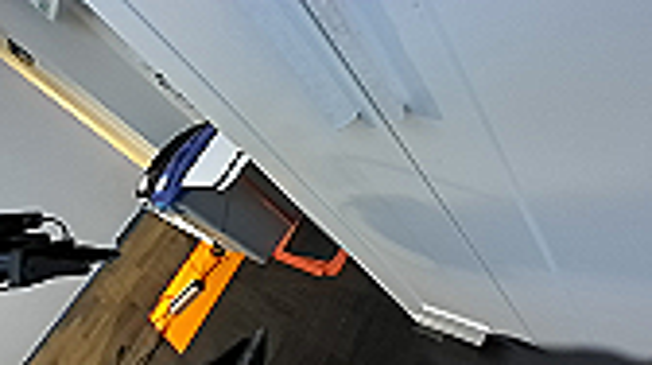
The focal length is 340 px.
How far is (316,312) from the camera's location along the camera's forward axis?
1.357 metres

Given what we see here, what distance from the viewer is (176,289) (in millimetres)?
2091

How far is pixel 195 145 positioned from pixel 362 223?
107.9 cm

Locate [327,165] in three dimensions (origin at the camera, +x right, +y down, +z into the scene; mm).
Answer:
(18, -33, 542)

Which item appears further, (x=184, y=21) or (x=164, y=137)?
(x=164, y=137)

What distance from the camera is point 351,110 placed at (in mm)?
392

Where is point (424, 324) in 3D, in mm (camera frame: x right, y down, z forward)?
(328, 420, 1023)

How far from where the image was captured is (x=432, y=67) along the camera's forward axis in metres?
0.287

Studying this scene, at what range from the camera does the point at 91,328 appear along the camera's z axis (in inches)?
97.03

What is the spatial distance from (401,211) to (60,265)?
1.716 ft

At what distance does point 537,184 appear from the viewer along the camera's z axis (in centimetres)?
33.9

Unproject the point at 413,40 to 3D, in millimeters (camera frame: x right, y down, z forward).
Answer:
(79, -118, 275)

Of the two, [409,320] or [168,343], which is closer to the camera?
[409,320]

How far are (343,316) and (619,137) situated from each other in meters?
1.151

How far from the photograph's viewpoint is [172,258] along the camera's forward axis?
2.390 metres

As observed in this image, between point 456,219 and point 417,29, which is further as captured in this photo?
point 456,219

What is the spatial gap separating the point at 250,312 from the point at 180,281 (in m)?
0.755

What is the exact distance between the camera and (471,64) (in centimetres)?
26.5

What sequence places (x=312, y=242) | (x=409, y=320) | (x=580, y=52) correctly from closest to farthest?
(x=580, y=52), (x=409, y=320), (x=312, y=242)

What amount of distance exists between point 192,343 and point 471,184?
1.731m

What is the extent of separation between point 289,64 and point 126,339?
2.306m

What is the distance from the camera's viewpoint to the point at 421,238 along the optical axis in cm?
59.9

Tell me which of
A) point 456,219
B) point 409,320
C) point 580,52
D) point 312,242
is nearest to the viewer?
point 580,52
